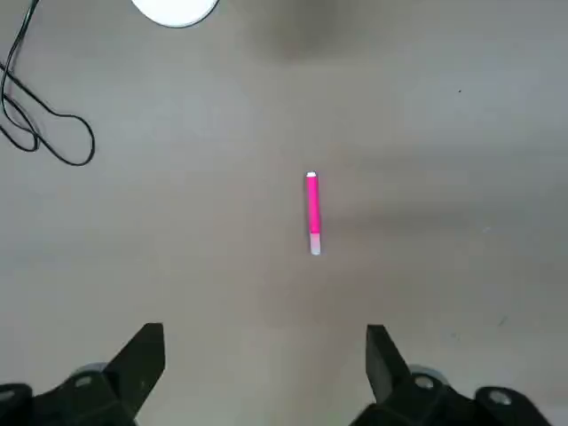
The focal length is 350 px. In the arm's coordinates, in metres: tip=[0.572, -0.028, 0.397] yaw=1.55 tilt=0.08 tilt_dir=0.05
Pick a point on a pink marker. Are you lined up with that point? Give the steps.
Pink marker: pixel (312, 214)
Where the gripper would land: (283, 198)
Offset right in the image ≈ 0.046 m
Offset up in the image ≈ -0.023 m
Image right, in the arm's axes = (cos(yaw), sin(yaw)) = (cos(1.55), sin(1.55)) = (0.021, 1.000)
Image up, in the arm's axes = (-sin(yaw), cos(yaw)) = (-1.000, 0.021)
Move = offset right * image right + offset up * image up = 0.046 * (0.021, 1.000) + (-0.023) * (-1.000, 0.021) = (0.024, 0.046) m
Goal = tip + move = (0.572, -0.028) + (0.024, 0.046) = (0.596, 0.018) m
Length of the move = sqrt(0.024^2 + 0.046^2) = 0.052 m
Lined up (within 0.02 m)? 0.052 >= 0.02, so no
